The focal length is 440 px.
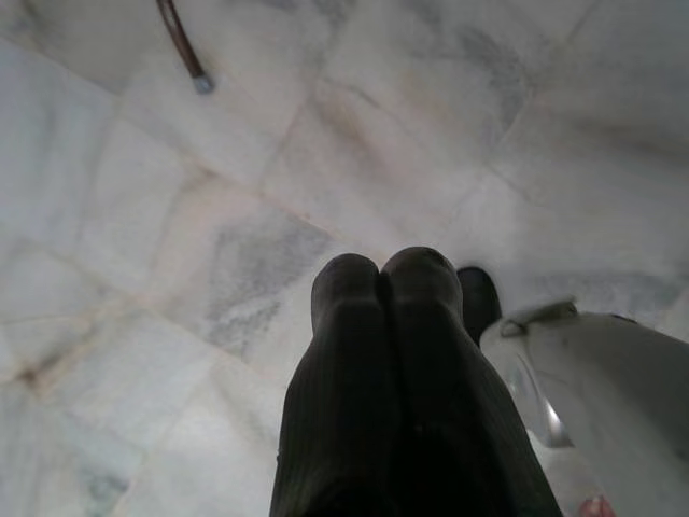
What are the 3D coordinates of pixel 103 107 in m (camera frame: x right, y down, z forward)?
(-0.357, -0.220, 0.639)

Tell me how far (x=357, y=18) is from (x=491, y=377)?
0.613 meters

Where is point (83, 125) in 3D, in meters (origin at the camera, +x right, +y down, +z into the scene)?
(-0.392, -0.196, 0.647)

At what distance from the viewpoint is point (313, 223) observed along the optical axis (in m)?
0.614

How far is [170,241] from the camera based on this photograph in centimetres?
64.6

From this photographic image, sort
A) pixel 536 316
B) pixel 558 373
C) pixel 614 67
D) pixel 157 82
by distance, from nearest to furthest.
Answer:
pixel 558 373
pixel 536 316
pixel 614 67
pixel 157 82

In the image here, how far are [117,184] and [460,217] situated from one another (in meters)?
0.497

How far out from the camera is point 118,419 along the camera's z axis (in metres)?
0.676

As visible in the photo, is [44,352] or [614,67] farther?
[44,352]

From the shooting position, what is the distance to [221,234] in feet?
2.082

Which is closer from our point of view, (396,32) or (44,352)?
(396,32)

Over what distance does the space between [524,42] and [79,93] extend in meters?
0.627

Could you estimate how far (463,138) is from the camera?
57.6cm

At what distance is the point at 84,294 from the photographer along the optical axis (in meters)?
0.671

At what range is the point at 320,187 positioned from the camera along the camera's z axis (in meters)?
0.608

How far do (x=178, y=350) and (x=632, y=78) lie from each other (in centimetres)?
71.6

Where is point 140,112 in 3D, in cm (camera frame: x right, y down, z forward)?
(-30.0, -21.0, 63.1)

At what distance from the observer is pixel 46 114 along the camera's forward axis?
2.147ft

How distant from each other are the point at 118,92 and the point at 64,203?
18.9cm

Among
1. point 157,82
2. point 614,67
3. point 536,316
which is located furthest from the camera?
point 157,82

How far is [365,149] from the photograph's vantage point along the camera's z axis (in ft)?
1.953

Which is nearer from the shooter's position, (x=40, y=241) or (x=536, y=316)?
(x=536, y=316)

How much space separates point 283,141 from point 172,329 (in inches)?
12.68
